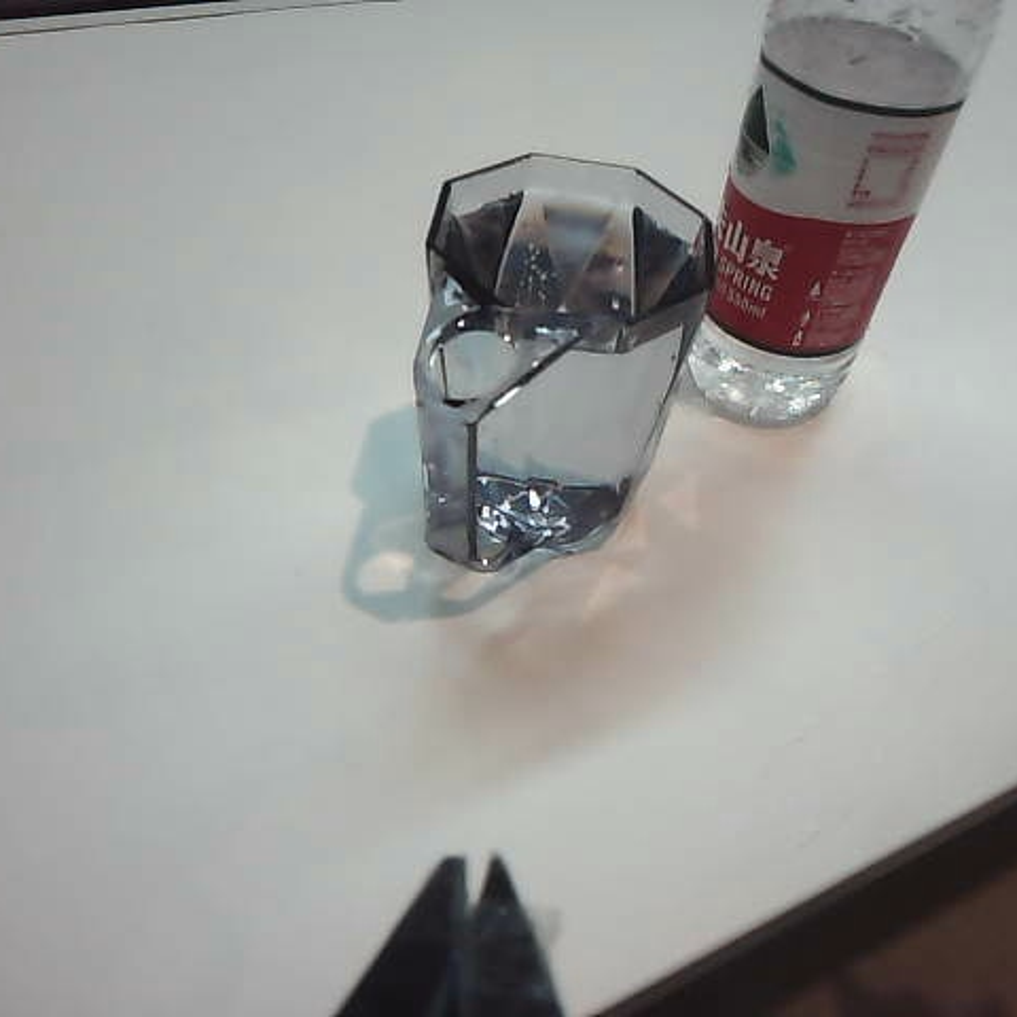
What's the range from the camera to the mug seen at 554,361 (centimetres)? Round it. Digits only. 25
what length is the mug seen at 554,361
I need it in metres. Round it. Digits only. 0.12
